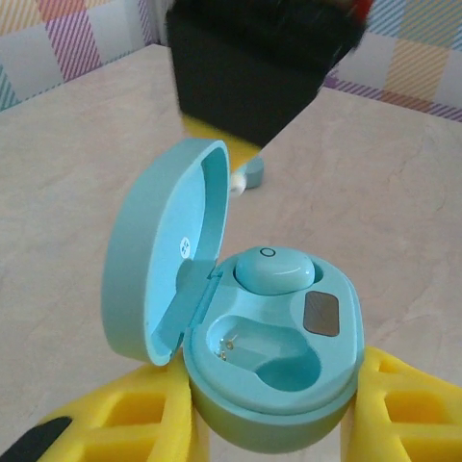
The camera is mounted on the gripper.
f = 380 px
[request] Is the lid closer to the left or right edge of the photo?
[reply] Left
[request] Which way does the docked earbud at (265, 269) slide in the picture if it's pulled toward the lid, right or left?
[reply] Left
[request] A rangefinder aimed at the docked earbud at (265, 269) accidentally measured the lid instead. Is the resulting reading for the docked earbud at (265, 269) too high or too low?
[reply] Too low
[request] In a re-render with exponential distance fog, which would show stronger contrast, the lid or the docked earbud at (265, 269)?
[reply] The lid
